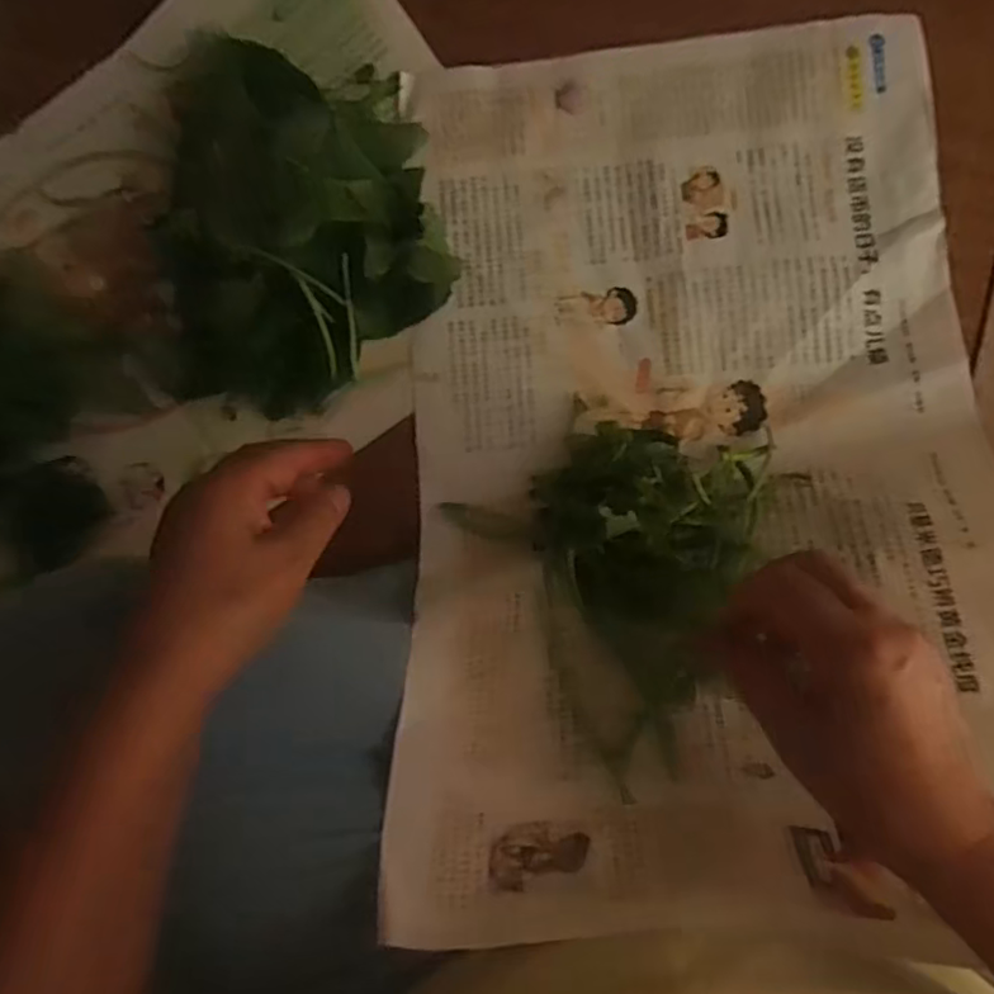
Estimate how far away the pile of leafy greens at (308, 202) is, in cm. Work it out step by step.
Opposite edges: (274, 47), (274, 419)
Real span ≈ 24.2 cm
Span in the image = 419 - 47 = 372 px
Focal length ≈ 740 px
Distance from the camera = focal length × real span / span in the image = 740 × 24.2 / 372 = 48.1 cm
